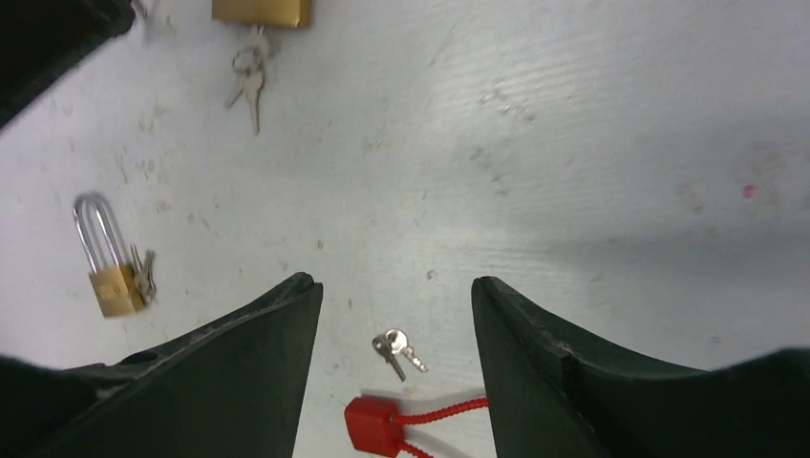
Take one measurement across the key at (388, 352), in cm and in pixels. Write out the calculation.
Real size ≈ 2.8 cm
Edge pixels: (375, 337), (404, 372)
Size in the image = sqrt((404 - 375)^2 + (372 - 337)^2) = 45 px
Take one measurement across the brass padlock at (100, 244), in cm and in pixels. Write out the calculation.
Real size ≈ 11.8 cm
Edge pixels: (84, 194), (124, 314)
Size in the image = sqrt((124 - 84)^2 + (314 - 194)^2) = 126 px
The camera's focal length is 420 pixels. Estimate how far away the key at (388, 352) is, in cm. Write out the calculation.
Depth = focal length * real size / size in the image = 420 * 2.8 / 45 = 26.1 cm
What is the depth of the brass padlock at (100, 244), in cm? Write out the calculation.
Depth = focal length * real size / size in the image = 420 * 11.8 / 126 = 39.3 cm
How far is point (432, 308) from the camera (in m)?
0.243
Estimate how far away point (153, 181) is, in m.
0.333
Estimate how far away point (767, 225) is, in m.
0.165
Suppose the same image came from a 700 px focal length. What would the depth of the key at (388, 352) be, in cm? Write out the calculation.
Depth = focal length * real size / size in the image = 700 * 2.8 / 45 = 43.6 cm
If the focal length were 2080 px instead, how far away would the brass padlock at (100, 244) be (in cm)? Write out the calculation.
Depth = focal length * real size / size in the image = 2080 * 11.8 / 126 = 194.8 cm
